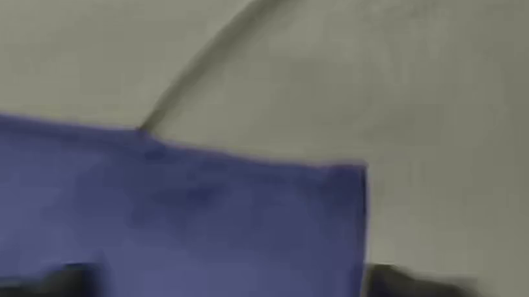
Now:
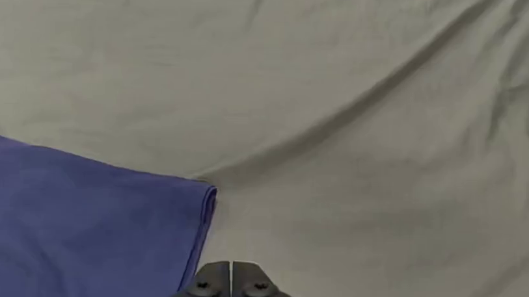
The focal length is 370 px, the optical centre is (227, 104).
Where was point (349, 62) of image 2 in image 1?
[67, 96]
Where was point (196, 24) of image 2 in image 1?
out of view
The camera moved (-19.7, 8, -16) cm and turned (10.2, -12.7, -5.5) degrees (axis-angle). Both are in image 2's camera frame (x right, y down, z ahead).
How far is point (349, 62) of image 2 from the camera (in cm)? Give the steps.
Same point in image 1: (67, 96)
Lens distortion: too large to triangulate
Estimated depth ≈ 41.3 cm
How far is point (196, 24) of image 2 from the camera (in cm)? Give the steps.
Same point in image 1: out of view, so can't triangulate
Estimated depth ≈ 51.4 cm
